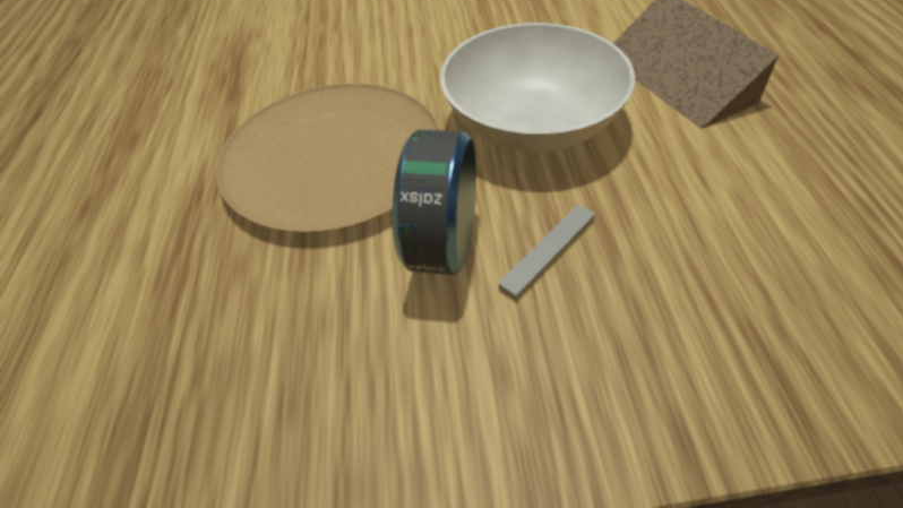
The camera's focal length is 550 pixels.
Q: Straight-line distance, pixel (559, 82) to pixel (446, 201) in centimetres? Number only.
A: 22.4
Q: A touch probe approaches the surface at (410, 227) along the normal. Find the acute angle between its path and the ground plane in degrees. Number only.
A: 27
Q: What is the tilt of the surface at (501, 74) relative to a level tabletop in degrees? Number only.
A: 44
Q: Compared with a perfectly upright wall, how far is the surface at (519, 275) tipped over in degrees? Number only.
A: 90
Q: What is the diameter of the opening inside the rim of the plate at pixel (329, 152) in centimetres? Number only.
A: 16.3
